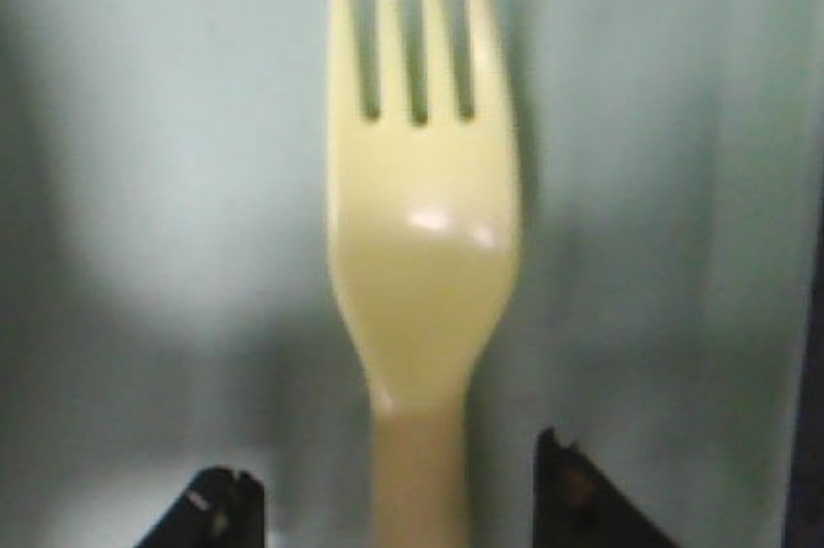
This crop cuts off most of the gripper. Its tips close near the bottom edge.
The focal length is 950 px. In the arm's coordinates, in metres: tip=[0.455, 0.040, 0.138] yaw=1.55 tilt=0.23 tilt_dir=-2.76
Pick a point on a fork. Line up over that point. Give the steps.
Fork: pixel (422, 226)
Where the gripper would land: (407, 492)
Offset right in the image ~ 0.003 m
Offset up in the image ~ 0.036 m
Image right, in the arm's axes = (cos(yaw), sin(yaw)) = (cos(1.55), sin(1.55)) = (0.021, 1.000)
Image up, in the arm's axes = (-sin(yaw), cos(yaw)) = (-1.000, 0.021)
Move = offset right * image right + offset up * image up = 0.003 * (0.021, 1.000) + 0.036 * (-1.000, 0.021) = (-0.036, 0.004) m
Goal = tip + move = (0.455, 0.040) + (-0.036, 0.004) = (0.419, 0.044) m
Distance to move = sqrt((-0.036)**2 + 0.004**2) = 0.036 m
Lined up before moving (within 0.02 m)? 0.036 >= 0.02, so no
